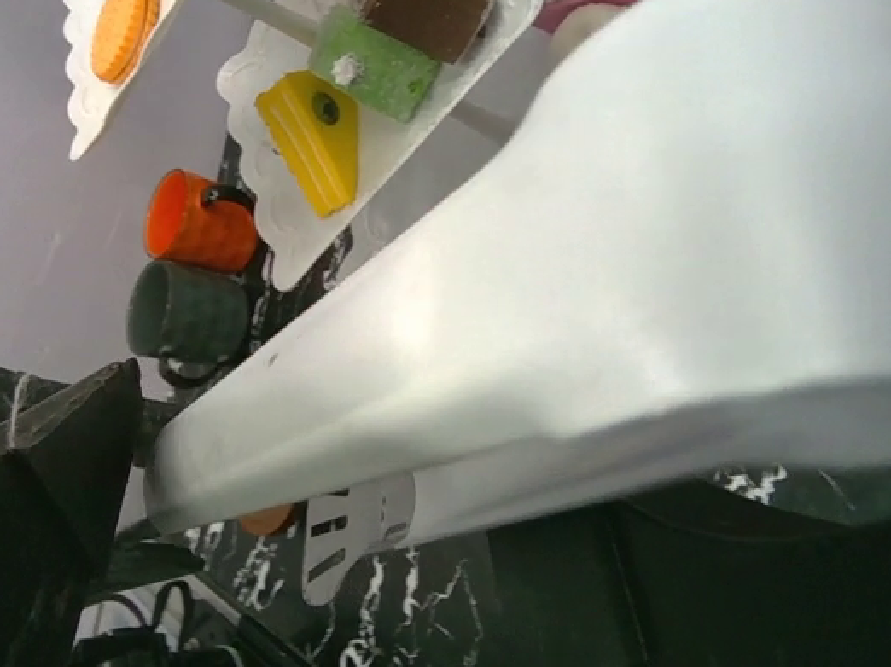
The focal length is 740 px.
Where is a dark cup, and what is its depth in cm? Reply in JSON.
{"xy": [190, 302], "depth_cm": 65.7}
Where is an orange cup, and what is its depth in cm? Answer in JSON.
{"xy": [200, 208], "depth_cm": 66.6}
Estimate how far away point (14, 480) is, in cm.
8.9
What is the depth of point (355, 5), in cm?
31.3
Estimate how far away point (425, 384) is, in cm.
6.4
